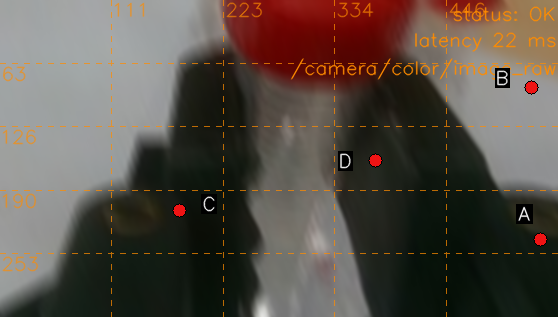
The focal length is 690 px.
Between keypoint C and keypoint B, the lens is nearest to keypoint C.
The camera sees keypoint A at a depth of 3 inches.
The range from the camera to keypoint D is 3 inches.
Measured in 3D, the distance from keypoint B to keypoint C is 10 inches.
